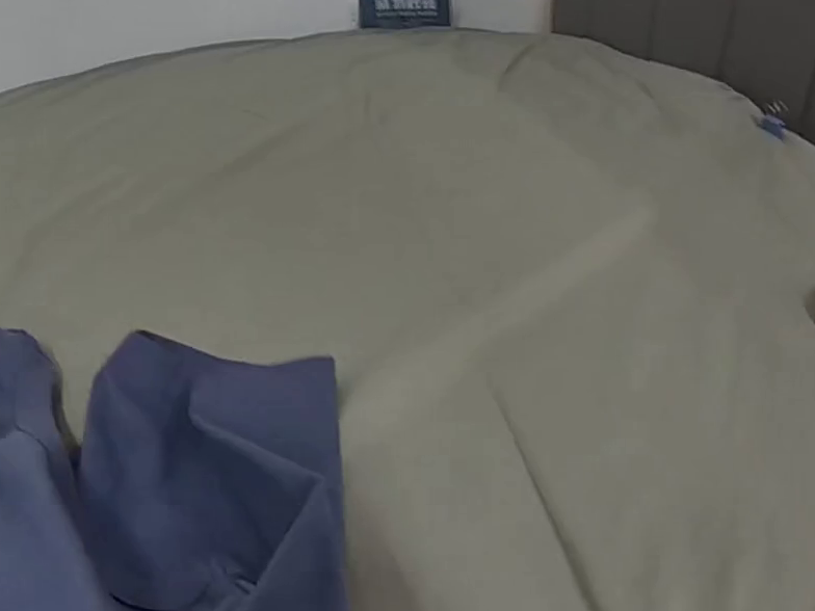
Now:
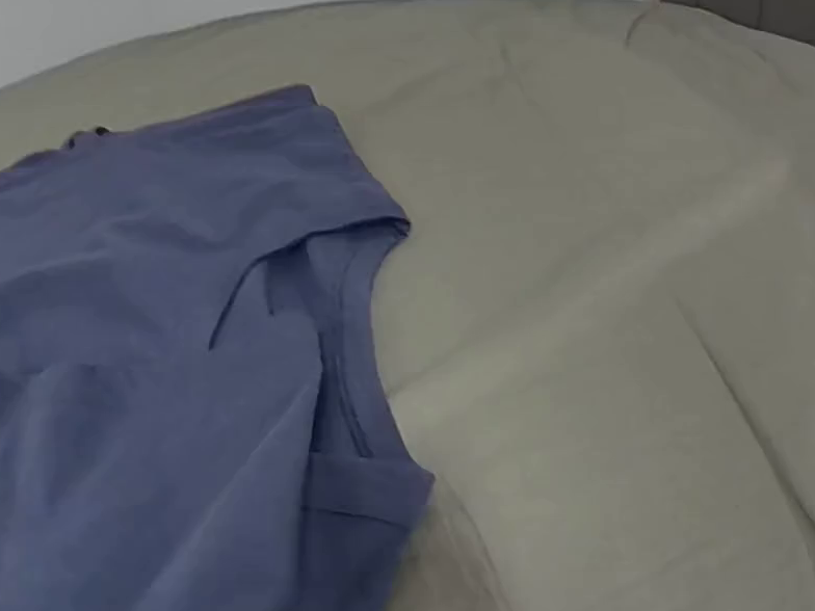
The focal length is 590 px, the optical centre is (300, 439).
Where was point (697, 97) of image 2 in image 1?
[563, 142]
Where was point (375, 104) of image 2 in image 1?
[223, 169]
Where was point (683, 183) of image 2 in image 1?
[526, 246]
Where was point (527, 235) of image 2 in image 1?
[342, 321]
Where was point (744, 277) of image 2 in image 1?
[577, 352]
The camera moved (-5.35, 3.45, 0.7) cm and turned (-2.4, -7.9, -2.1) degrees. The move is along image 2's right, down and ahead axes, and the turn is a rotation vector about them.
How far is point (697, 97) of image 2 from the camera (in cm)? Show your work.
In image 1: (563, 142)
Lens distortion: too large to triangulate
Depth ~ 38.2 cm
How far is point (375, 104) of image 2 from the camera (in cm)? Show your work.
In image 1: (223, 169)
Lens distortion: too large to triangulate
Depth ~ 41.9 cm
